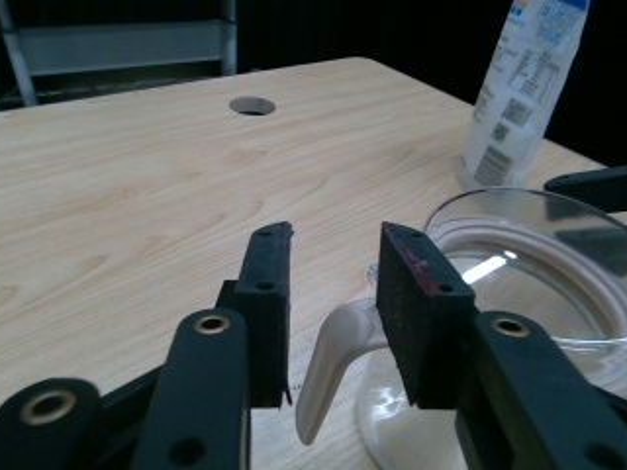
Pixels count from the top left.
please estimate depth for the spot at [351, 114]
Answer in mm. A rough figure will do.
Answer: 466
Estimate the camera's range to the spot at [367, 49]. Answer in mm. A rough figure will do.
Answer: 1418
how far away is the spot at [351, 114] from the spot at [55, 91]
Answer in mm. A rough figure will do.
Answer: 1407
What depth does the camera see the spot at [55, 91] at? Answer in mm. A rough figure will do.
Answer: 1436
